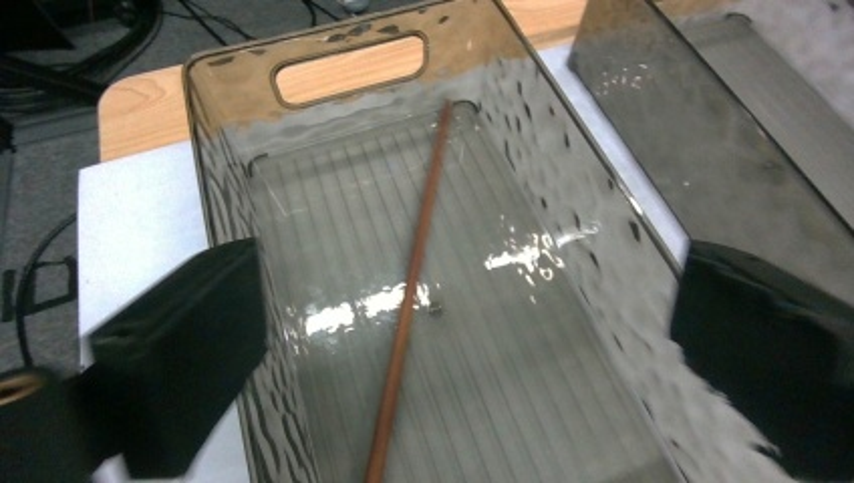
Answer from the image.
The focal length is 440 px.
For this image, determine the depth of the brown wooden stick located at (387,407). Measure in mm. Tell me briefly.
Estimated at 196 millimeters.

